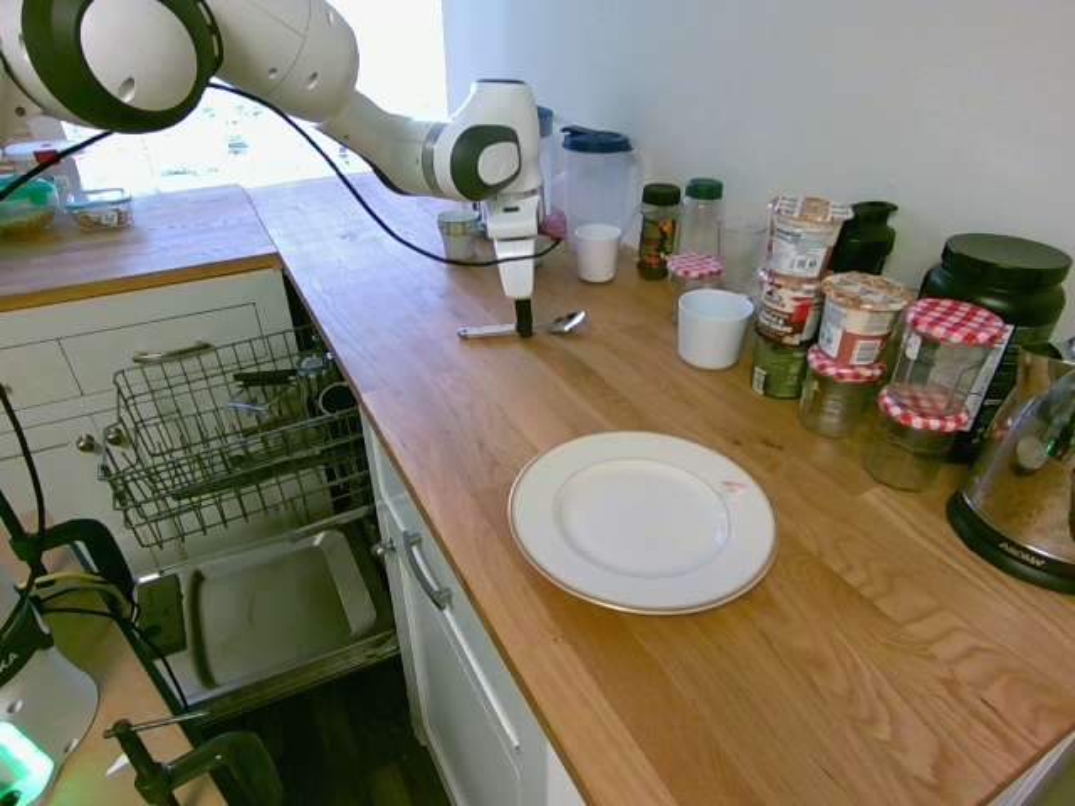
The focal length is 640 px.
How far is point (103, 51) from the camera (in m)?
0.391
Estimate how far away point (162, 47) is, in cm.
41.0
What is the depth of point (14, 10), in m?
0.395
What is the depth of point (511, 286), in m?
0.832
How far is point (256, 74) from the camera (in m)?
0.532
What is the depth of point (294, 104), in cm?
57.3
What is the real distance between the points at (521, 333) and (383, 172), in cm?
29.3
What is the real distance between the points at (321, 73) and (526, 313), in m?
0.438
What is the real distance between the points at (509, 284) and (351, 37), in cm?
33.8
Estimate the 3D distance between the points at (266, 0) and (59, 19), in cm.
16.5
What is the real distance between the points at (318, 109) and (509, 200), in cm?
29.2
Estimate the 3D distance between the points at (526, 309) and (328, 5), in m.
0.457
